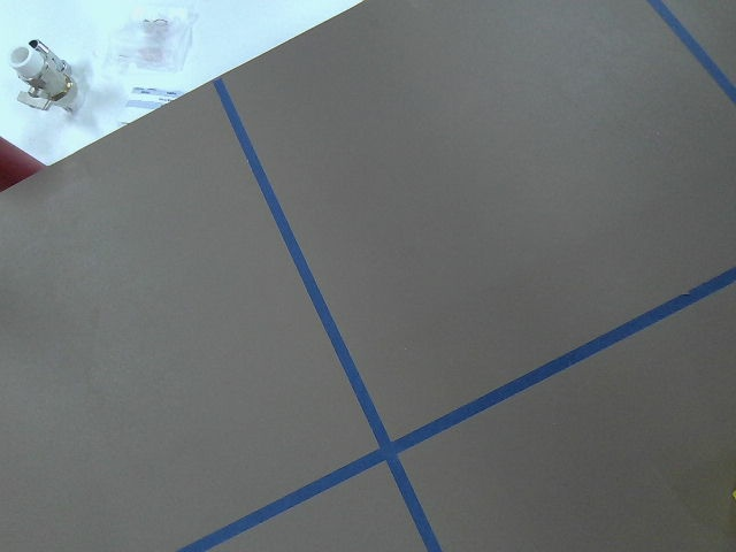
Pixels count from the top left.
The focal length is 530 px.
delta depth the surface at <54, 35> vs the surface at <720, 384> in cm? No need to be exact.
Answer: 30 centimetres
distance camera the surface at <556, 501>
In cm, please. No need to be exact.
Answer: 40 centimetres
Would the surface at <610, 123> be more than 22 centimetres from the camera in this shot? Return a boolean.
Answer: true
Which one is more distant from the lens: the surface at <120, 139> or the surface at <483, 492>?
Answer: the surface at <120, 139>
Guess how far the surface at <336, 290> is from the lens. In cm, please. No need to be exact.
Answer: 47 centimetres
